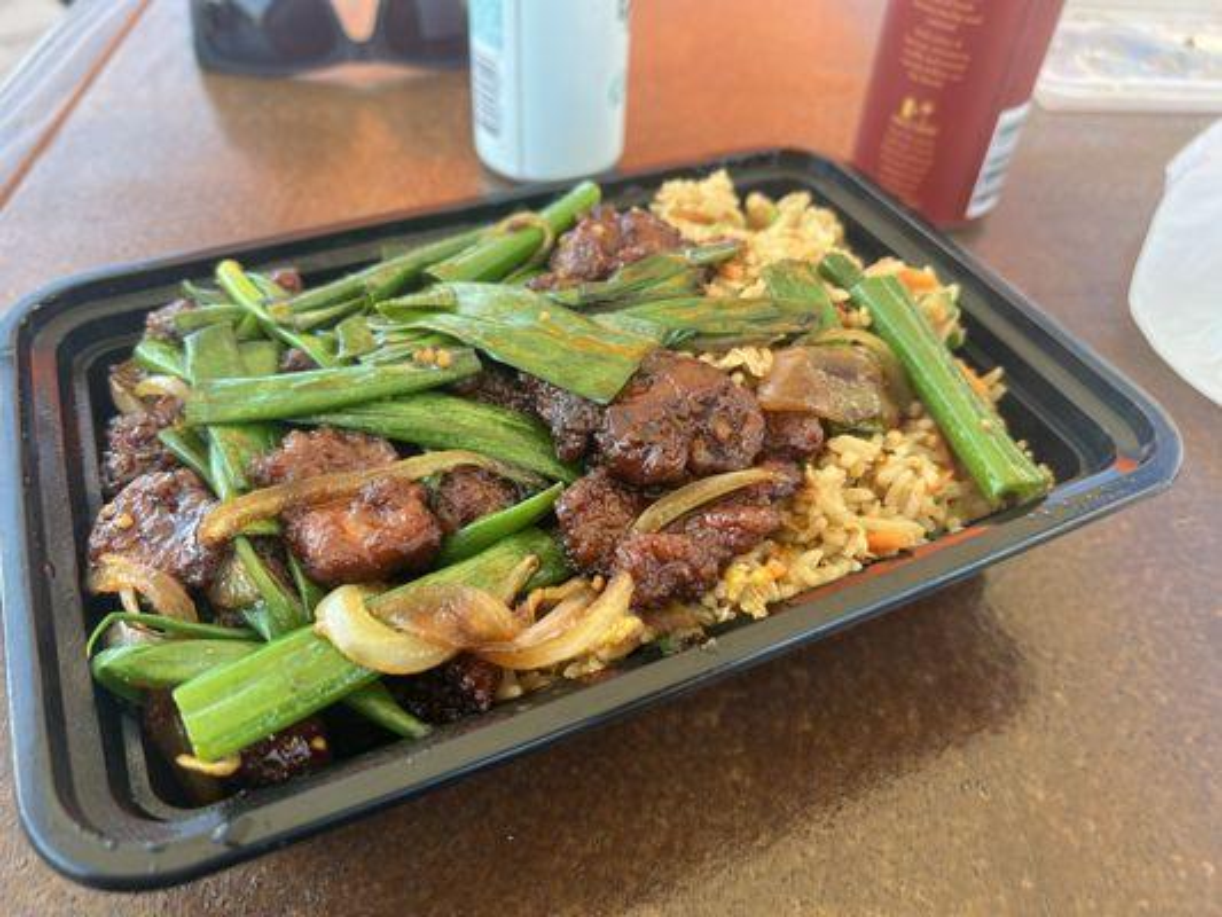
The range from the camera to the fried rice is 9.6 inches.
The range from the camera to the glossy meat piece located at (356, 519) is 8.4 inches.
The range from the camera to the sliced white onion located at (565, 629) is 8.3 inches.
